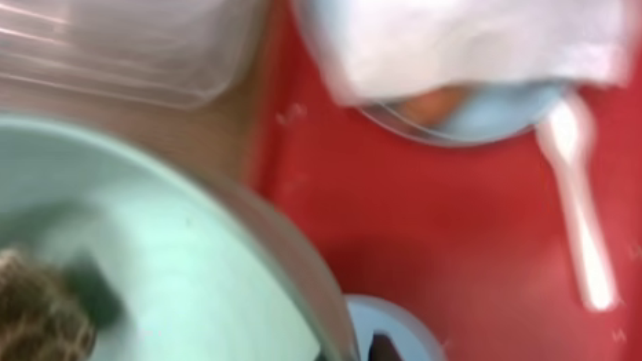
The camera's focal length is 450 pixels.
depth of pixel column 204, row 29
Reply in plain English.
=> 10 in, roughly.
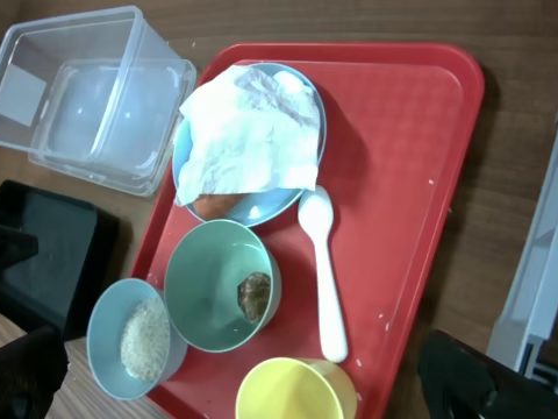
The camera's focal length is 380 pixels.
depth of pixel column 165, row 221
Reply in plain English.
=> 18 in, roughly.
